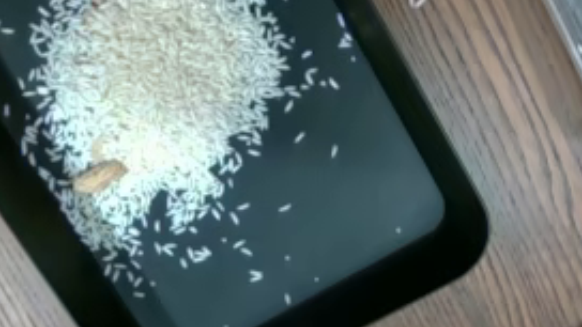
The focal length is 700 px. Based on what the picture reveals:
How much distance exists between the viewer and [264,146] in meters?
0.34

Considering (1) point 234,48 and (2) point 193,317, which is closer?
(1) point 234,48

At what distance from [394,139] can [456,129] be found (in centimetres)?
3.0

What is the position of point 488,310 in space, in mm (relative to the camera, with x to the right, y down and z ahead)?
(100, 76, 360)

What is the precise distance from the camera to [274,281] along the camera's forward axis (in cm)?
35.3

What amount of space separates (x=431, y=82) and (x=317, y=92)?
0.05m

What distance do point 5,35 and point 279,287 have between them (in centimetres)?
18.3

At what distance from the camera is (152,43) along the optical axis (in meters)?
0.33

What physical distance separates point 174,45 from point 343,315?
0.16 meters

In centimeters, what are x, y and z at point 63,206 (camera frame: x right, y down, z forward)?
(-11.5, 2.2, 34.2)

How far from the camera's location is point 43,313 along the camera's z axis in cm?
35.4

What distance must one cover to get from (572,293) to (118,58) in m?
0.25

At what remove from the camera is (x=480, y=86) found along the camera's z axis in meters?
0.34

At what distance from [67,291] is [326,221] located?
13.8 cm

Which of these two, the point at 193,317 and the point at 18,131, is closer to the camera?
the point at 18,131

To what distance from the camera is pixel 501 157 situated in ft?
1.13

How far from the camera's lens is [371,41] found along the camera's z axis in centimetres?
33.2

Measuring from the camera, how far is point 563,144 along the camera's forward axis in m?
0.34

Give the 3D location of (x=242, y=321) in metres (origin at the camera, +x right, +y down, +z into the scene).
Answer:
(-0.025, 0.083, 0.357)

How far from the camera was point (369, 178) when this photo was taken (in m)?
0.34

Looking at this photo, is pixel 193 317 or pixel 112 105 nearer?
pixel 112 105
